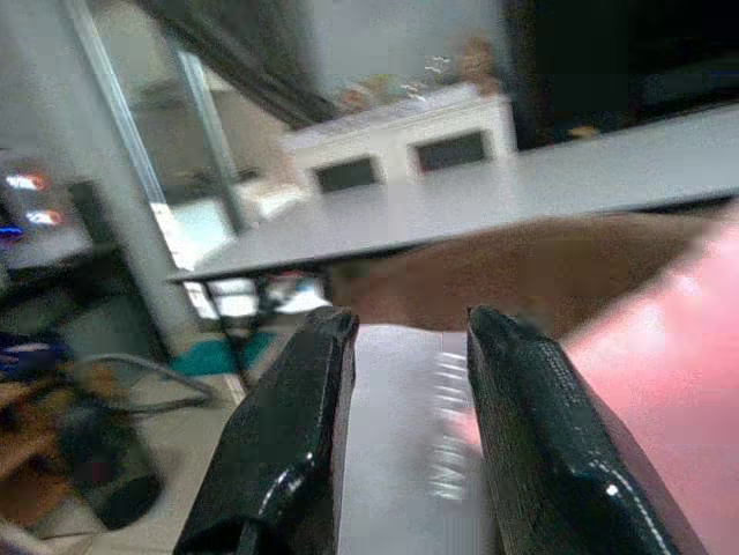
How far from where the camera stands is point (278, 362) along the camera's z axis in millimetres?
76

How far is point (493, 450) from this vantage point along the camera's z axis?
0.08m

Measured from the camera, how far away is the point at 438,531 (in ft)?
1.53

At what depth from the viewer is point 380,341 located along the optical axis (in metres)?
0.56

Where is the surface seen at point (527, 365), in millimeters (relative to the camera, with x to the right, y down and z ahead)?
(23, 13, 70)

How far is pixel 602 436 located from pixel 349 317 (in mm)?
47

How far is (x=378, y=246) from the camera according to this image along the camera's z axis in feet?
2.90

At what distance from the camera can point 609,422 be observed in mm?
64

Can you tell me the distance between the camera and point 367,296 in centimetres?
75.8

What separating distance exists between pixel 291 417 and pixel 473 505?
489mm

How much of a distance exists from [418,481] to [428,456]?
27 mm

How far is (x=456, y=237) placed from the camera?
0.81 meters

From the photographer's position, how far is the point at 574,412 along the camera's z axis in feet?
0.21

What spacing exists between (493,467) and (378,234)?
88.3cm

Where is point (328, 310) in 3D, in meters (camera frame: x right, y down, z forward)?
(-0.009, 0.006, 0.094)

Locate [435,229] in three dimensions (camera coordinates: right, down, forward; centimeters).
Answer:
(11.5, -9.2, 89.2)
